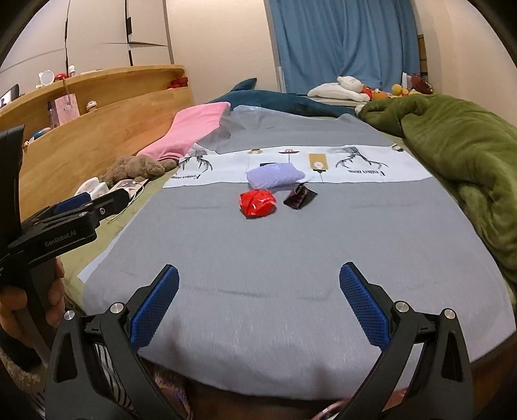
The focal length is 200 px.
> What gripper opening do I need for the red wrapper seen at [257, 202]? No need to be exact.
8 centimetres
> dist the pouch seen at [275, 175] to the red wrapper seen at [257, 202]? No need to be exact.
10 centimetres
> Camera-to-red wrapper seen at [257, 202] range? No need to be exact.
43 centimetres
